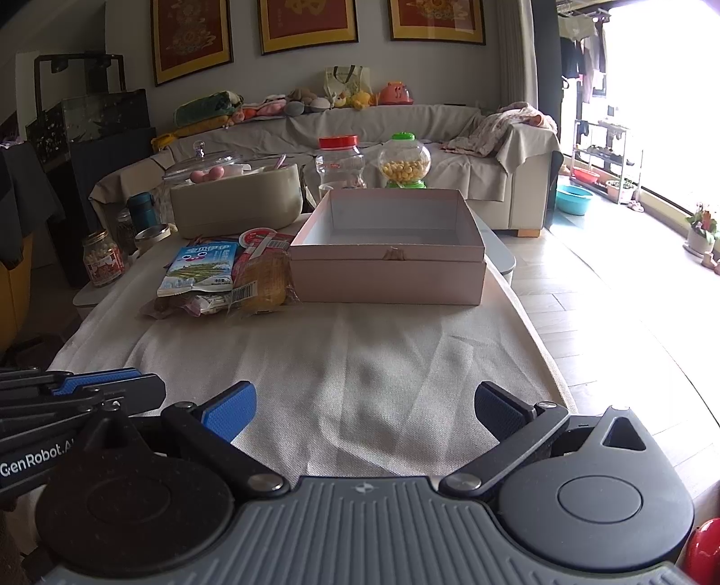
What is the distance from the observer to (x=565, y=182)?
2773 mm

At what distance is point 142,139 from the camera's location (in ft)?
6.223

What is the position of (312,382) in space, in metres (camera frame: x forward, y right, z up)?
(0.268, -0.044, -0.063)

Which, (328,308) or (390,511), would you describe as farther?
(328,308)

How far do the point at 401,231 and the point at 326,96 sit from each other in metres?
1.984

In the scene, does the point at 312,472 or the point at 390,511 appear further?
the point at 312,472

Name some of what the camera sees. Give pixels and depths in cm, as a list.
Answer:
- pink box (386, 274): 33.8 cm
- snack packets (221, 283): 36.1 cm
- table (360, 360): 28.6 cm
- blue-and-green bag (202, 267): 38.1 cm

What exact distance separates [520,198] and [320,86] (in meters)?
1.545

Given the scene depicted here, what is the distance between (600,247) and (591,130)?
2156 millimetres

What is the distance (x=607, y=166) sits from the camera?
2.752m

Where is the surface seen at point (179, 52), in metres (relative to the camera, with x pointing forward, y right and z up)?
(1.735, -1.447, 1.962)

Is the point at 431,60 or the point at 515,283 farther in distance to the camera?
the point at 431,60

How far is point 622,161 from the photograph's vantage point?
93.12 inches

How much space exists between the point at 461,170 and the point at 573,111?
8.330 ft

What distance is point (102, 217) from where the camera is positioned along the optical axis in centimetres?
153.4

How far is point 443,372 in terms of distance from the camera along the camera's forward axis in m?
0.267

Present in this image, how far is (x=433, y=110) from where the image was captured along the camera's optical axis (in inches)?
76.25

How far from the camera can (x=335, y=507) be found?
1.97 inches
